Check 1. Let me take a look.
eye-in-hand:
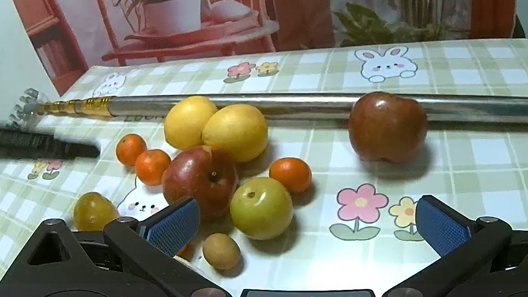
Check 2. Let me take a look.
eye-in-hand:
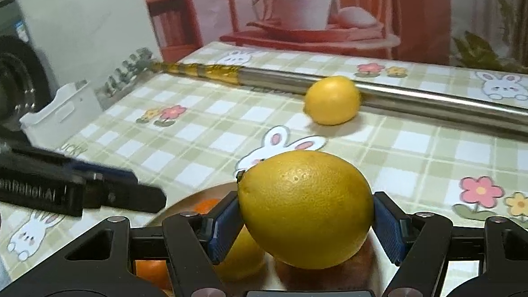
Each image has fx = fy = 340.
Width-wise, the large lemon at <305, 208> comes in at 5 centimeters.
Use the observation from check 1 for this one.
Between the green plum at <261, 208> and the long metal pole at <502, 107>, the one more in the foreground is the green plum.
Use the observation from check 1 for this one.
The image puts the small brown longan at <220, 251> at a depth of 23 centimeters.
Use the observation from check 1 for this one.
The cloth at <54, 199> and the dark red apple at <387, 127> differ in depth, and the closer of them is the dark red apple.
